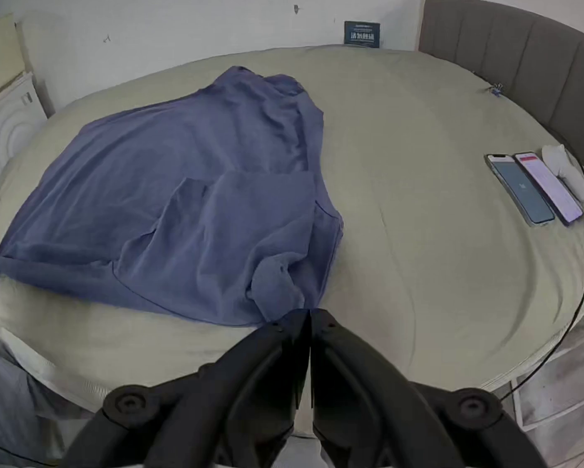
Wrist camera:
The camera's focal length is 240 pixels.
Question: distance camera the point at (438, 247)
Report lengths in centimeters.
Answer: Roughly 21 centimeters.

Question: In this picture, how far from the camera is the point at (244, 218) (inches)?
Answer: Approximately 8 inches.

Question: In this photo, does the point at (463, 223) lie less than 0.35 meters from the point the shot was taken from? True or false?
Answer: true

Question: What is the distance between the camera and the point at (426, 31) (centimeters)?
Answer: It's roughly 63 centimeters from the lens.

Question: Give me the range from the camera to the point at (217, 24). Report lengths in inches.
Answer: About 29 inches.

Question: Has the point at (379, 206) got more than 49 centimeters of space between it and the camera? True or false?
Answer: false

